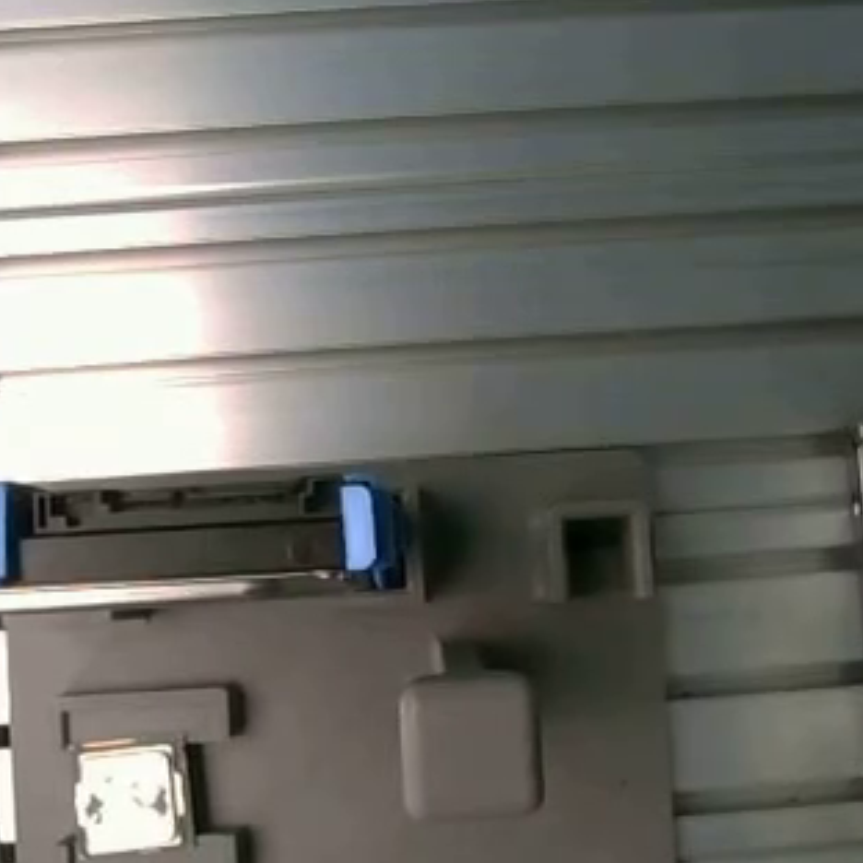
Q: Is the small square chip @ x=128, y=800 thinner than 0.049 m across? Return a boolean.
A: true
Q: If the robot picked up the disk @ x=183, y=535, would it need to carry it left or right to reach the grey fixture plate @ x=336, y=684?
A: right
Q: Moving the disk @ x=183, y=535 so it sits at the small square chip @ x=128, y=800: farther from the camera, or closer to the camera?
A: farther
Q: If the disk @ x=183, y=535 stays put, does the grey fixture plate @ x=336, y=684 need a nudge closer to the camera or farther from the camera to meet it?
A: closer
Q: Which way, left or right, should the grey fixture plate @ x=336, y=684 be dragged across the image to reach the small square chip @ x=128, y=800?
A: left
Q: When the grey fixture plate @ x=336, y=684 is moved to the disk @ x=183, y=535, is the motion up or down in the image?
A: up
Q: If the robot picked up the disk @ x=183, y=535, which way would it have to carry it in the image to reach the small square chip @ x=128, y=800, down or up?
A: down
